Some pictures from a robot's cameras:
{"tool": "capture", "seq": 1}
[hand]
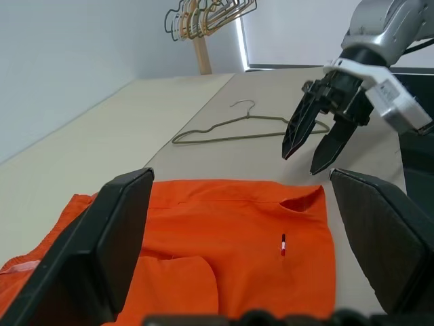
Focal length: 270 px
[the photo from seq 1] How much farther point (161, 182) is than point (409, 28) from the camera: 5 inches.
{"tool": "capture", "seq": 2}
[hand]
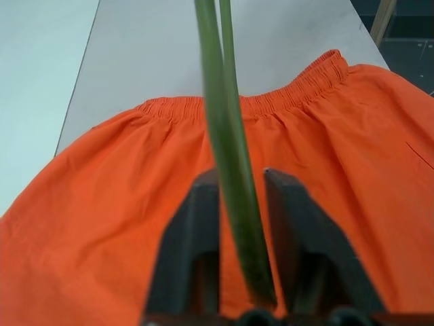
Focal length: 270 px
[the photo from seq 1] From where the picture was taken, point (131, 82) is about 35 inches away.
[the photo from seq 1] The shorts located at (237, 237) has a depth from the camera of 11 inches.
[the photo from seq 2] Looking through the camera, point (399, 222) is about 7 inches away.
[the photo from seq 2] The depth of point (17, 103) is 14 inches.
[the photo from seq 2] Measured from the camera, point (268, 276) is 3 inches away.
